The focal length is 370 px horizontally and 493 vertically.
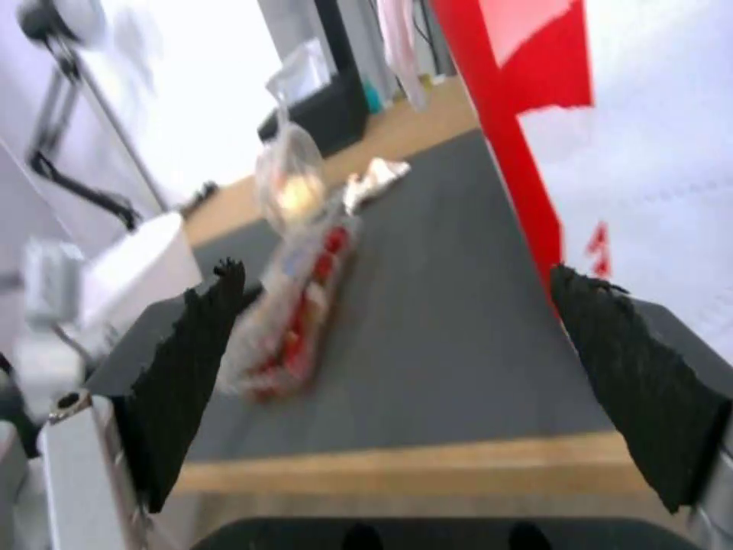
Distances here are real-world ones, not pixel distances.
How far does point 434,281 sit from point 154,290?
1.113 feet

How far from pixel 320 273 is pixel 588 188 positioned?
0.889 feet

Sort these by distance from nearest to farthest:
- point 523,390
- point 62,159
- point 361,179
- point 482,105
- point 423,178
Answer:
point 482,105 < point 523,390 < point 423,178 < point 361,179 < point 62,159

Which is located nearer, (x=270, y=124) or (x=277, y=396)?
(x=277, y=396)

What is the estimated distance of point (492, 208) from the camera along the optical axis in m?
0.383

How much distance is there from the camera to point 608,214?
16.4cm

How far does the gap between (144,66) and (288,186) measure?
2.200ft

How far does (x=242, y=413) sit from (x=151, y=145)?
923mm

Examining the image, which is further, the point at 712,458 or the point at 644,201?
the point at 644,201

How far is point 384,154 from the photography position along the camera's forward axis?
24.30 inches

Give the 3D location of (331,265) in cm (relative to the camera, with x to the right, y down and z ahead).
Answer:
(-3.8, -0.9, 39.5)

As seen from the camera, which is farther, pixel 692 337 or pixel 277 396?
pixel 277 396

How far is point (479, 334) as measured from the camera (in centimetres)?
28.6

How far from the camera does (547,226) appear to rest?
0.197 m

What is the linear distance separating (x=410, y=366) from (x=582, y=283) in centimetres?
20.1

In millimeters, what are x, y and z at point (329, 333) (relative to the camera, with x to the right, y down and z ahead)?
(-38, 42, 366)

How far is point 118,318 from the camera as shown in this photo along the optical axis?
0.419 m

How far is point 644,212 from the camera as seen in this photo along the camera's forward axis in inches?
6.20

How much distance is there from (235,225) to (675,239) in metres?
0.689

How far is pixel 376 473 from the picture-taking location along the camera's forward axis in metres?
0.260

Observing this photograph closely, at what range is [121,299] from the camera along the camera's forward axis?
1.377 feet

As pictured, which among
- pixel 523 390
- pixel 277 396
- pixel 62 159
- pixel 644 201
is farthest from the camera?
pixel 62 159

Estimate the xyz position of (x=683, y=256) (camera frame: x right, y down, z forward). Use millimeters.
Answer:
(137, -7, 159)
